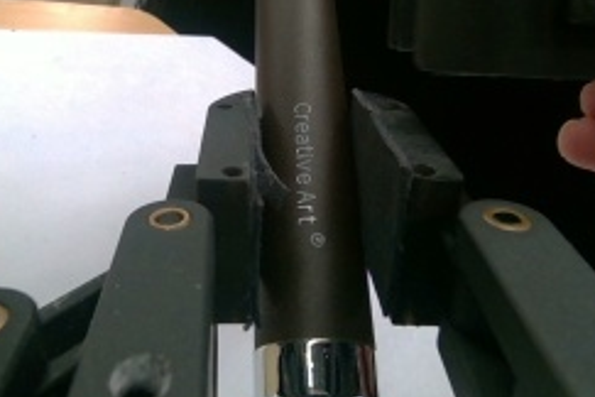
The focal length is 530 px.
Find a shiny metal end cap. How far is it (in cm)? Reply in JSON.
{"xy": [317, 371], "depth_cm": 7.5}
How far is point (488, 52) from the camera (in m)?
0.077
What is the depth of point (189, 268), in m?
0.061
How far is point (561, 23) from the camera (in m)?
0.074
